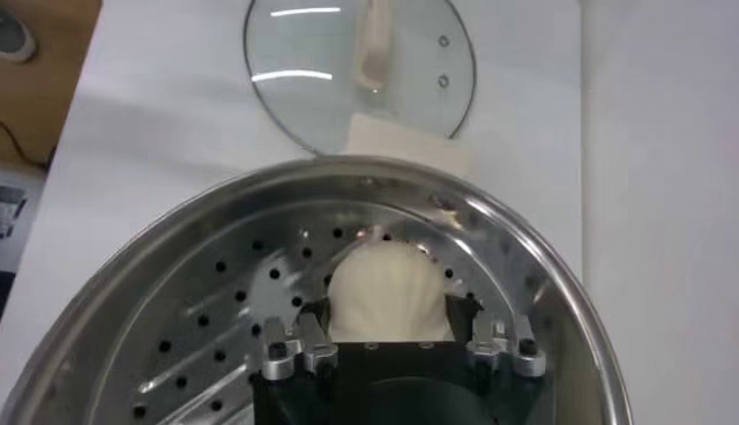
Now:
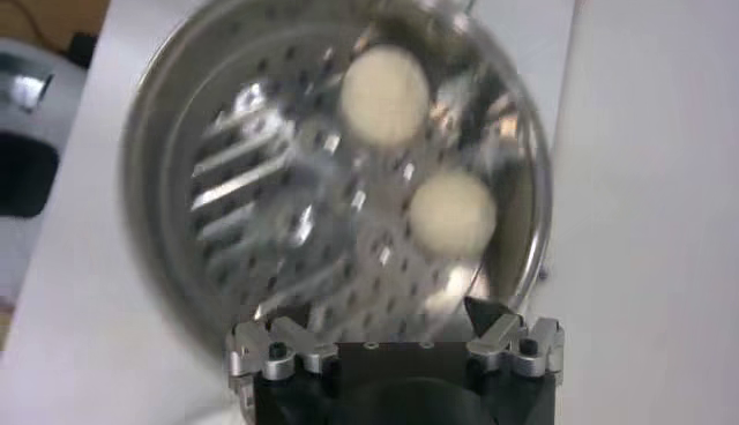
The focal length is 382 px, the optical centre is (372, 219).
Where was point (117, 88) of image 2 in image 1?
[61, 265]
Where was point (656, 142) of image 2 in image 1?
[704, 240]
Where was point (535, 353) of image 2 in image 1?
on the gripper
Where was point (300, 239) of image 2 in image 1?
out of view
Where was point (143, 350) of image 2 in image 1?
out of view
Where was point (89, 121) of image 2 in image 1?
[25, 312]
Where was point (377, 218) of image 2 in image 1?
out of view
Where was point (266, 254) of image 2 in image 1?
out of view
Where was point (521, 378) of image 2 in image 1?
on the gripper
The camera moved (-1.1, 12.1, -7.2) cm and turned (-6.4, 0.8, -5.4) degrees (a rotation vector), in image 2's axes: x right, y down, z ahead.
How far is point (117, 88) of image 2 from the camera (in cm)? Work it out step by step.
Match in image 1: (61, 265)
Lens distortion: small
With the camera's turn undone = (61, 265) rotated by (6.4, -0.8, 5.4) degrees = (52, 193)
Shift in y = 193 - 88 = 105 px
Pixels from centre = 193 - 219 = -26 px
Depth = (focal length * move down - pixels from centre * move ahead) / shift = (382 * 12.1 - (-26) * (-7.2)) / 105 = (4622.2 - 187.2) / 105 = 4435 / 105 = 42.2 cm
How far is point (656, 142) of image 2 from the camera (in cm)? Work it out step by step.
Match in image 1: (704, 240)
Lens distortion: small
With the camera's turn undone = (704, 240) rotated by (6.4, -0.8, 5.4) degrees = (692, 228)
Shift in y = 228 - 142 = 86 px
Pixels from centre = 228 - 219 = 9 px
Depth = (focal length * move down - pixels from centre * move ahead) / shift = (382 * 12.1 - 9 * (-7.2)) / 86 = (4622.2 - (-64.8)) / 86 = 4687 / 86 = 54.5 cm
